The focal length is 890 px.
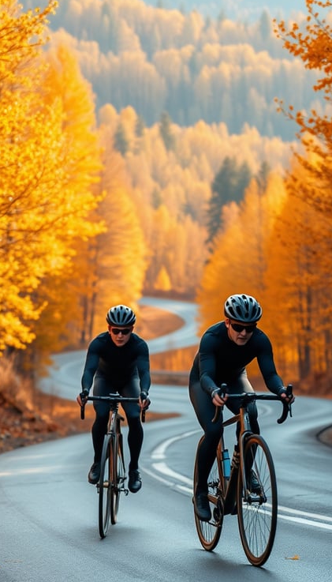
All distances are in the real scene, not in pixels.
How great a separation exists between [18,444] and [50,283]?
46.5ft

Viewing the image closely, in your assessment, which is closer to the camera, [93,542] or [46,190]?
[93,542]

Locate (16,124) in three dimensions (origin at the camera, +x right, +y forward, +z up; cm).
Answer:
(-277, 1662, 309)

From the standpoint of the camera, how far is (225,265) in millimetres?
61260

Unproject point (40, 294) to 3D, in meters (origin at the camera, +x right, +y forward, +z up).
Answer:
(-4.84, 34.43, -0.12)

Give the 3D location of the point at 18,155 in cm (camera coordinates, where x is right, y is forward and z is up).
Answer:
(-268, 1627, 245)

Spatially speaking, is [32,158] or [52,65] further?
[52,65]

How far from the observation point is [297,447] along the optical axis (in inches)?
703

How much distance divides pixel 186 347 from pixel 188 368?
8.77 m

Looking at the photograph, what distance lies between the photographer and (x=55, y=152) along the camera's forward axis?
734 inches

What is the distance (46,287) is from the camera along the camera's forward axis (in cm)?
3391

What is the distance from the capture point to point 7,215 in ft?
52.5

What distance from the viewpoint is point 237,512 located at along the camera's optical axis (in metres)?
6.56

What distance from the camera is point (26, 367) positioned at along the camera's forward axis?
109 feet

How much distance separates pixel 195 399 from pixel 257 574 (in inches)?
63.6

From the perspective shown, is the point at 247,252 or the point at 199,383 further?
the point at 247,252

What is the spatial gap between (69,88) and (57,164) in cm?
2182

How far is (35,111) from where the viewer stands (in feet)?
94.0

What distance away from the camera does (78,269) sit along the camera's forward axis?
40.0 m

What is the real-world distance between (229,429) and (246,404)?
754 inches

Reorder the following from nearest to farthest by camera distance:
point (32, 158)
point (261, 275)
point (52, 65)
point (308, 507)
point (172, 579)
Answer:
point (172, 579) → point (308, 507) → point (32, 158) → point (52, 65) → point (261, 275)

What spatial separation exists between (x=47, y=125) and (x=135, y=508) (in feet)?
33.9

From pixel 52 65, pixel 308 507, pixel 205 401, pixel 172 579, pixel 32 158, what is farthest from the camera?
pixel 52 65
